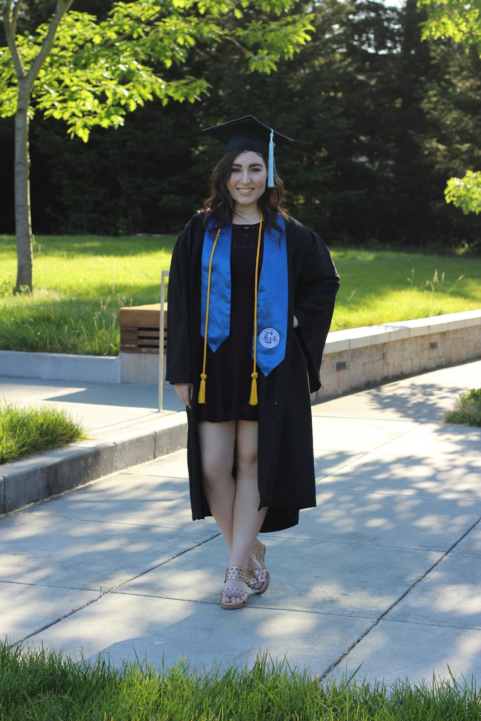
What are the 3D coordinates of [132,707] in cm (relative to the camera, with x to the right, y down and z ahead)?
(-31, 101, 267)

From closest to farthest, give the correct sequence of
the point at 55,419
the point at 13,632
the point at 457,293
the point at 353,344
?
1. the point at 13,632
2. the point at 55,419
3. the point at 353,344
4. the point at 457,293

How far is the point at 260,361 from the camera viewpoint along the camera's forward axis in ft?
12.7

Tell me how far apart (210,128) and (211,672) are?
2353mm

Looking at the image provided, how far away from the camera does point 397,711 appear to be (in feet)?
8.68

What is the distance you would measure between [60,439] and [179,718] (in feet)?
11.8

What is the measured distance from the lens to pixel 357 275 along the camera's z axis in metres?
18.5

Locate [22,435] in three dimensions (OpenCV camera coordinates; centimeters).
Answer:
(-137, 47, 579)

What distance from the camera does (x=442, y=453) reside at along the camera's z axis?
691 centimetres

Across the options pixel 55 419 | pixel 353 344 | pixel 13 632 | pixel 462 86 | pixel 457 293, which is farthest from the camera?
pixel 462 86

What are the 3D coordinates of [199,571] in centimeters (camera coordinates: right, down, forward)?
(-19, 99, 432)

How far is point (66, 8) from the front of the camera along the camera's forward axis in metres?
12.4

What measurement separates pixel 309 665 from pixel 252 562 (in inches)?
36.5

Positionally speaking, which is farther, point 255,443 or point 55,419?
point 55,419

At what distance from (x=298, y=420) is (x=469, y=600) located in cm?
106

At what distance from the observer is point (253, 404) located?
384cm

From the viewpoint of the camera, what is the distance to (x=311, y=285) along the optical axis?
4078 mm

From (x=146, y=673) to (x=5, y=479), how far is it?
2.51 m

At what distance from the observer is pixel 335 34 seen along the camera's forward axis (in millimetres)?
31625

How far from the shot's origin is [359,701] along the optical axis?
2.75 m

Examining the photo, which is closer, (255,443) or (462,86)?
(255,443)

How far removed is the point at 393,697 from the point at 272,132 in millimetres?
2423

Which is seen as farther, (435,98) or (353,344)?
(435,98)
